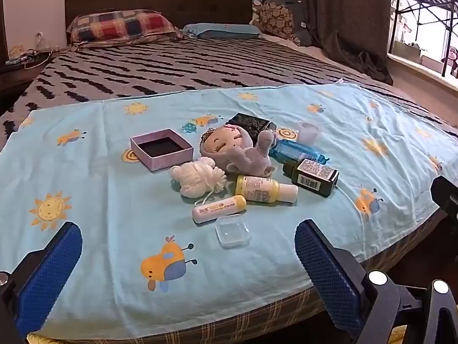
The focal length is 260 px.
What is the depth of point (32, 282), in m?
0.066
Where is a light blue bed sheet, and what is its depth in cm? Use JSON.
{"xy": [65, 166], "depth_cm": 40.1}
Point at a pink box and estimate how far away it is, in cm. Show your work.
Position in the image: (176, 153)
Opposite edges: (136, 155), (188, 142)
Size in the image = sqrt((188 - 136)**2 + (155 - 142)**2) = 54 px
Real size ~ 8.7 cm
Distance from the camera = focal length * real size / size in the image = 260 * 8.7 / 54 = 41.9 cm
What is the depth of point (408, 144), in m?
0.431
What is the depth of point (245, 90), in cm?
71.7
